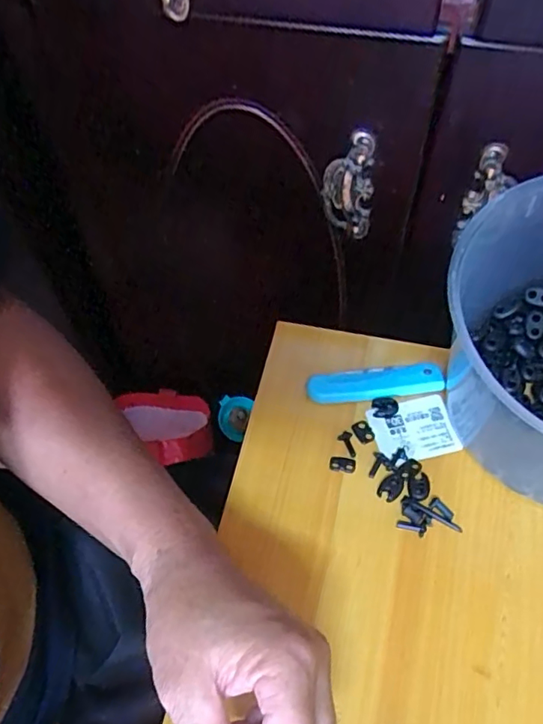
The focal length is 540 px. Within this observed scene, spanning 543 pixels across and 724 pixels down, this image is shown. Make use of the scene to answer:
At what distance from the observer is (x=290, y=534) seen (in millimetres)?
342

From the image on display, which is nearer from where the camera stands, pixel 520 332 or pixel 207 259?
pixel 520 332

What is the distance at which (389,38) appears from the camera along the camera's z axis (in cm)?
42.5

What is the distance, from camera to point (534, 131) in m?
0.447

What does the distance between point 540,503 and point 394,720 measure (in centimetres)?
17.4

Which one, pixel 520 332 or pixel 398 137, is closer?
pixel 520 332

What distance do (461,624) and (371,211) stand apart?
358mm

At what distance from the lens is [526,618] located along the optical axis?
29.9cm

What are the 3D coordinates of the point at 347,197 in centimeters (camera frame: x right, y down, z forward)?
(6.5, -12.2, 51.1)

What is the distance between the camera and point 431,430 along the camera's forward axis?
0.392 m

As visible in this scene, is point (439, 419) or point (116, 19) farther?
point (116, 19)

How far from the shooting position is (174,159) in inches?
21.16

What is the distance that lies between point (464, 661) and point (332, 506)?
0.423 feet

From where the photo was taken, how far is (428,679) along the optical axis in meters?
0.279

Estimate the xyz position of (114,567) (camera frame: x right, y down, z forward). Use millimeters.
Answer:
(-111, 149, 363)

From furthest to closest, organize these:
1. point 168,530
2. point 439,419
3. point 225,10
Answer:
1. point 225,10
2. point 439,419
3. point 168,530

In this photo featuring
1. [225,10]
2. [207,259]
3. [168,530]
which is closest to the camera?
[168,530]

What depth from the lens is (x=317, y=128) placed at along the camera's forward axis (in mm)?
479

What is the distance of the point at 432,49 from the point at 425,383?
21.0cm

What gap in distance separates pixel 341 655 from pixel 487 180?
1.226 ft

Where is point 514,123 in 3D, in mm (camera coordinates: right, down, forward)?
(175, -154, 447)

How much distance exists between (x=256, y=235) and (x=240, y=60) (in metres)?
0.160

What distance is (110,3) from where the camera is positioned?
0.449 m
